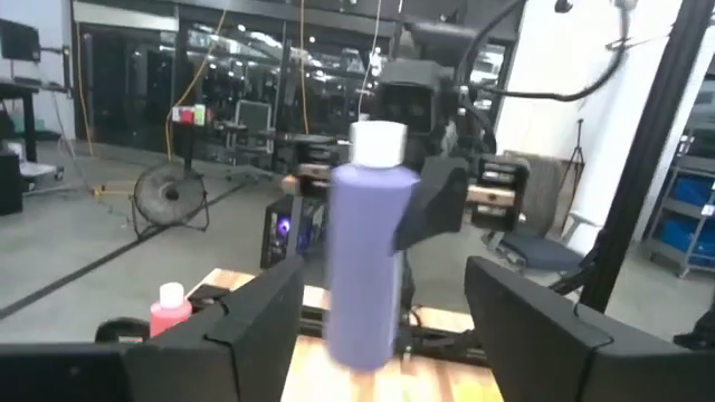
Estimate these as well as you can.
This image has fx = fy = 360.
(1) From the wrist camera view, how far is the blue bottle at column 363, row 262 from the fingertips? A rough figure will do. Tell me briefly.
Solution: Around 10 cm to the blue bottle at column 363, row 262.
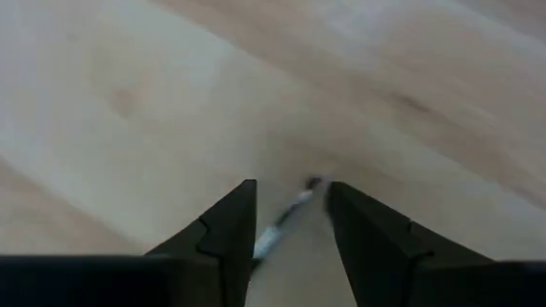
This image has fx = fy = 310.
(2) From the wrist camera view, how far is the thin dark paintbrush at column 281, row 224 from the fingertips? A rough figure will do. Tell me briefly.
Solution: Around 2 cm to the thin dark paintbrush at column 281, row 224.
